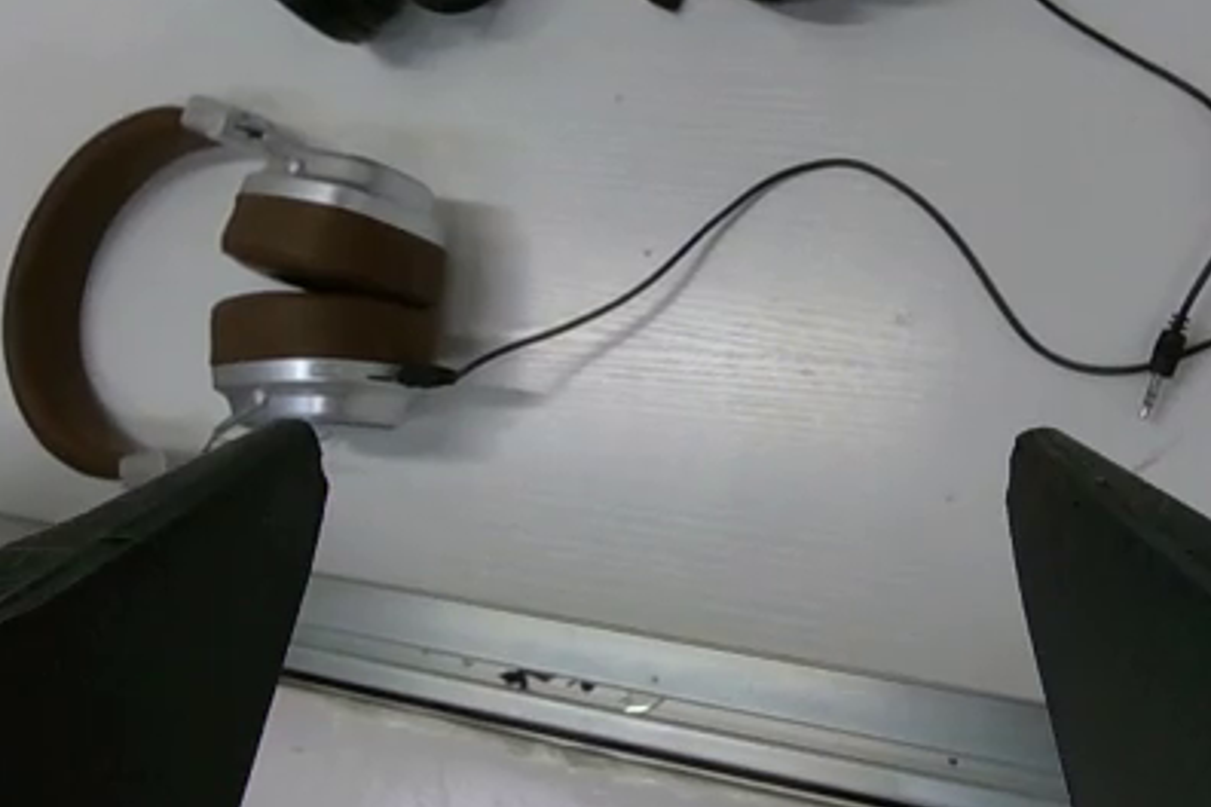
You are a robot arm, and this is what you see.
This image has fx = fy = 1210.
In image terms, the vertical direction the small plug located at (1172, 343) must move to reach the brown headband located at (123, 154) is up.
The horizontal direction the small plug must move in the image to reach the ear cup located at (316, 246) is left.
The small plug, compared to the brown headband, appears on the right side in the image.
